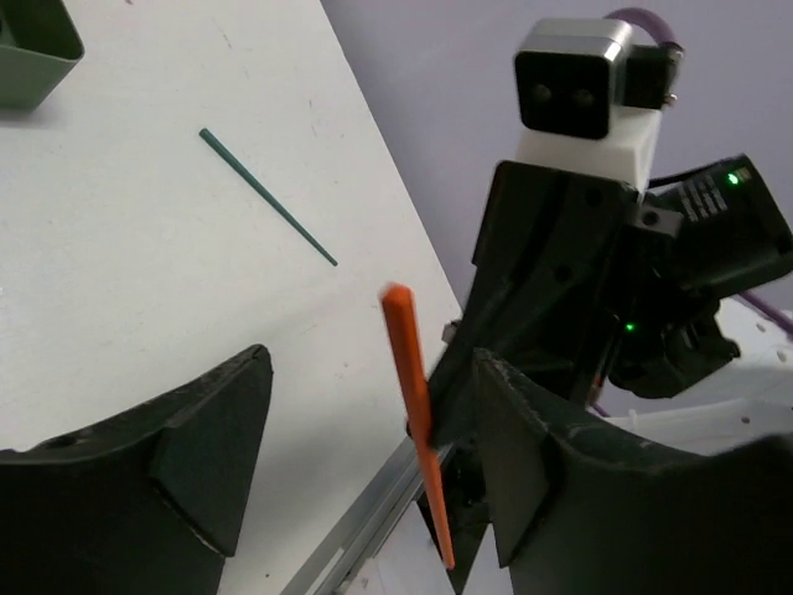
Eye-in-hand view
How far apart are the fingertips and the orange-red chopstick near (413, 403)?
I estimate 2.0 cm.

